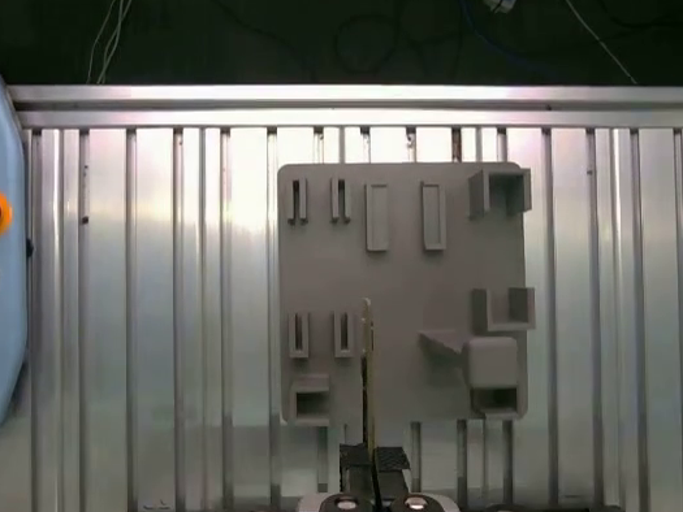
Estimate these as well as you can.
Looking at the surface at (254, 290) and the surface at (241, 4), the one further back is the surface at (241, 4).
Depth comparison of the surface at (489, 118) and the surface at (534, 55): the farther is the surface at (534, 55).
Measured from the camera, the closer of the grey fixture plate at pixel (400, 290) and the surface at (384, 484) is the surface at (384, 484).
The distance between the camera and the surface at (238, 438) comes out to 16.8 inches.
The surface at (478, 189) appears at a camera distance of 16.3 inches.
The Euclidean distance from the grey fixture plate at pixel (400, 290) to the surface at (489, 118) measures 6.7 inches.
